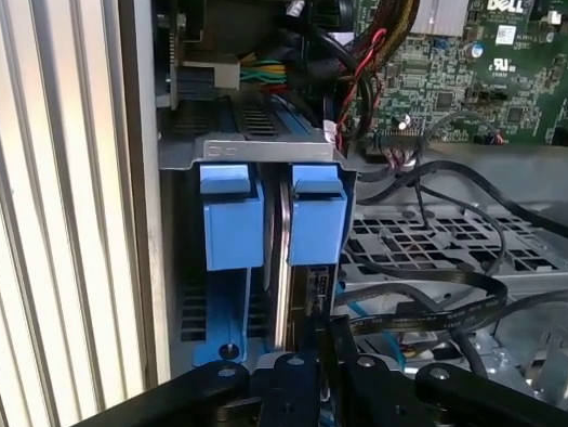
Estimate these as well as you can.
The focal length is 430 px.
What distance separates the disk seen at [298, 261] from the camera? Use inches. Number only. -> 6.3
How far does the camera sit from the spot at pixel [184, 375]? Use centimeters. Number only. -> 9.7
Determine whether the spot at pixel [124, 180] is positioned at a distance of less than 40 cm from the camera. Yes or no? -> yes
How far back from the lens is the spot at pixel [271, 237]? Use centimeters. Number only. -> 16.7
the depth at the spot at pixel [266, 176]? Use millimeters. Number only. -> 161
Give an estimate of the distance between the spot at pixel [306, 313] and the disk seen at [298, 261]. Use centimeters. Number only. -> 2.9
